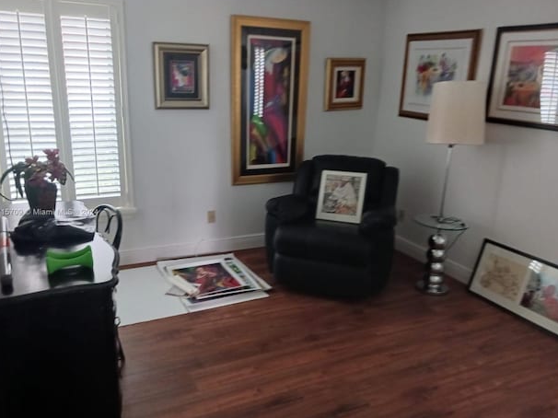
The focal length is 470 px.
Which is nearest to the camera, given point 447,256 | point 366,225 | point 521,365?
point 521,365

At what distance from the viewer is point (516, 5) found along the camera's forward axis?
3054mm

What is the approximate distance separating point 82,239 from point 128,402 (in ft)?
2.56

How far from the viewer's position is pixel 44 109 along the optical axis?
3116 millimetres

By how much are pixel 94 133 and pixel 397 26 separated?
2641 mm

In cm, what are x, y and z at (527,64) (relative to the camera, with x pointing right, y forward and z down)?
(158, 300, -92)

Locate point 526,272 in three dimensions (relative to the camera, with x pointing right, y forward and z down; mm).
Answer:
(1617, 3080, 419)

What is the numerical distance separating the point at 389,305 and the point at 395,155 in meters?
1.56

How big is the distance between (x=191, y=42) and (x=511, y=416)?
3.07 metres

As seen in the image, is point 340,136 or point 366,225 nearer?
point 366,225

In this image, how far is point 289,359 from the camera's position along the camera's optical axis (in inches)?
99.7

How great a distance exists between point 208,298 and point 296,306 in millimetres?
595

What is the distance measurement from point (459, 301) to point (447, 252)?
0.55 m

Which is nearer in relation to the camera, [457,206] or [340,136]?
[457,206]

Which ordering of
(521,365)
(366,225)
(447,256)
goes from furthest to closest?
1. (447,256)
2. (366,225)
3. (521,365)

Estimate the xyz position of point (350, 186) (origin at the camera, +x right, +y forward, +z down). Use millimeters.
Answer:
(544, 3584, -172)

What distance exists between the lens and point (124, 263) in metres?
3.66

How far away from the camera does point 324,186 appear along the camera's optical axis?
11.9 ft

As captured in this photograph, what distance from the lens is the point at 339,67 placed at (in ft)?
13.3

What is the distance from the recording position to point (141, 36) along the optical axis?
10.8 ft

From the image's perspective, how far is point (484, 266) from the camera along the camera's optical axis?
131 inches

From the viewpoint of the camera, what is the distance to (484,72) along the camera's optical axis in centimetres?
331

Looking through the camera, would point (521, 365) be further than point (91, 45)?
No
